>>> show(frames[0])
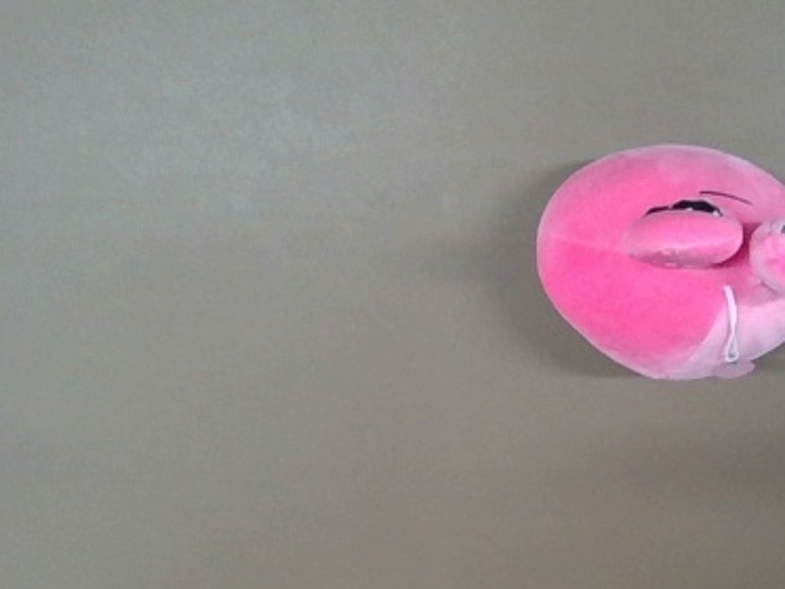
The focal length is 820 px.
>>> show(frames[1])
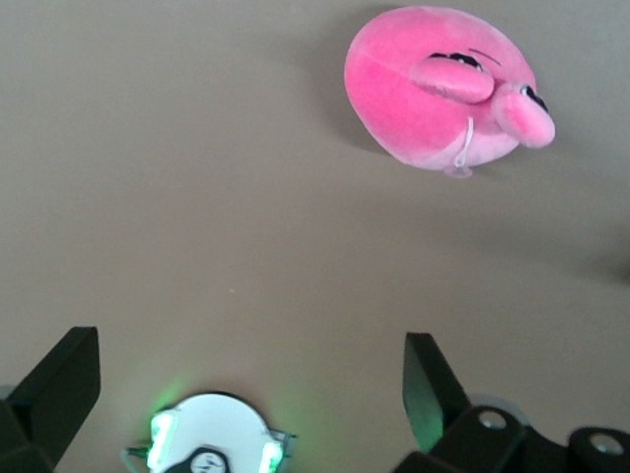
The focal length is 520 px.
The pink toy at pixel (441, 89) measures 15.7 cm across.
